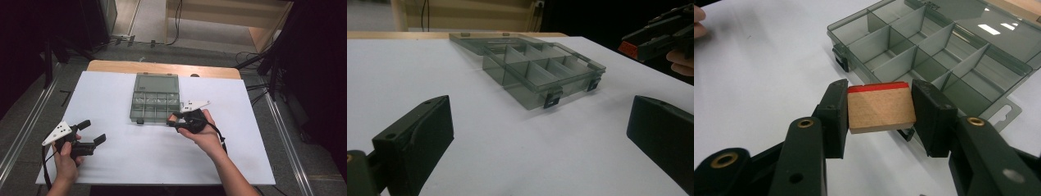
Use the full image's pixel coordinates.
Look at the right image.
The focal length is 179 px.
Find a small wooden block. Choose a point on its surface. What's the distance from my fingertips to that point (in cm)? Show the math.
Where the fingertips would meet: pixel (881, 108), depth ≈ 11.2 cm
Small wooden block: pixel (880, 111), depth ≈ 9.4 cm
Forward = object depth − fingertip depth = 9.4 − 11.2 = -1.8 cm
Right of the fingertips ≈ -0.2 cm
Down from the fingertips ≈ 0.1 cm
Total distance = √(forward² + right² + down²) = √((-1.8)² + (-0.2)² + 0.1²) = 1.8 cm
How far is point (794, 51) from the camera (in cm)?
26.8
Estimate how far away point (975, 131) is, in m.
0.06
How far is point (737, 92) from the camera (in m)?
0.23
